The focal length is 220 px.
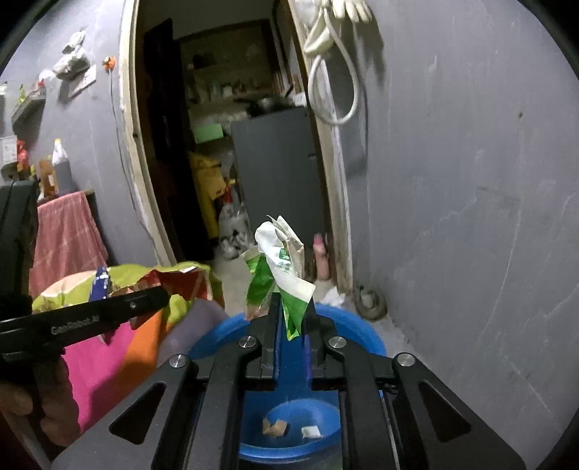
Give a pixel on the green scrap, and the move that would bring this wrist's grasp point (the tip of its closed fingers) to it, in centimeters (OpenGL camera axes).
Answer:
(280, 268), offset (-0.4, 2.3, 2.2)

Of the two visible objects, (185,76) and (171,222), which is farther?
(185,76)

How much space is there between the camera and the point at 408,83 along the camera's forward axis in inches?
15.04

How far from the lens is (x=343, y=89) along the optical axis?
0.626 metres

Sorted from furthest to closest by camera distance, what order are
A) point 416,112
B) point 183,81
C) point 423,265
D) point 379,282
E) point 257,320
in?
point 183,81 > point 379,282 > point 423,265 > point 416,112 > point 257,320

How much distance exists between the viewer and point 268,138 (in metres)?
1.021

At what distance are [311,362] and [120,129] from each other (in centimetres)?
92.2

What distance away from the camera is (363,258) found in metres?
0.910

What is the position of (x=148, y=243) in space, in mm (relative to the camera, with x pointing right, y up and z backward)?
(-539, -11, -749)

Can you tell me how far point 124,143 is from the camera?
1.965 feet

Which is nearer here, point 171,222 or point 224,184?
point 171,222

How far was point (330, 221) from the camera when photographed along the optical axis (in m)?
0.902

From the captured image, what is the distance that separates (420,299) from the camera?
57.4 centimetres

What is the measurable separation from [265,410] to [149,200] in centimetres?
77.0

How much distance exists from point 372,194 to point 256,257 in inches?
29.48

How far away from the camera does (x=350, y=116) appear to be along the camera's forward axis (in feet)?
2.000

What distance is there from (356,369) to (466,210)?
46.0 centimetres

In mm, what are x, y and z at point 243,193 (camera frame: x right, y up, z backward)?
(-221, 238, -1095)
